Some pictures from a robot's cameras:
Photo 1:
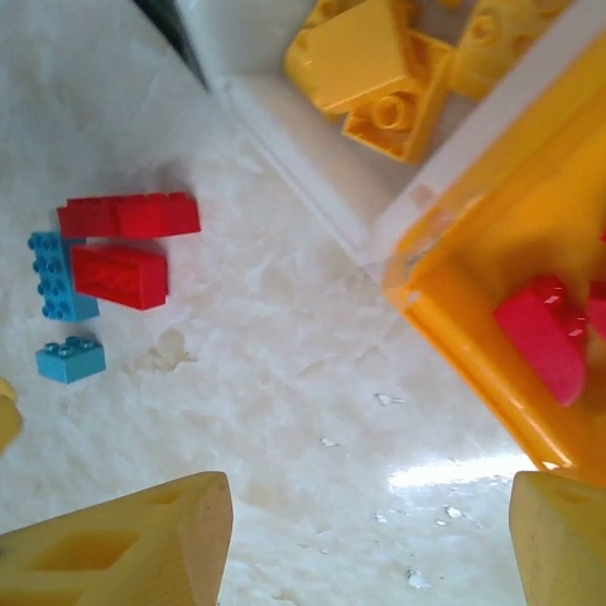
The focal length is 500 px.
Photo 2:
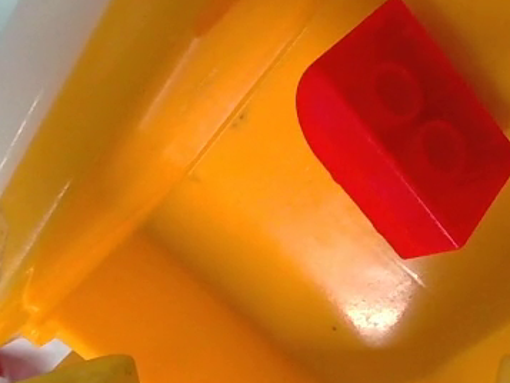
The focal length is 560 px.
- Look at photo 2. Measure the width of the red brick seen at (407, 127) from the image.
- I'd estimate 47 millimeters.
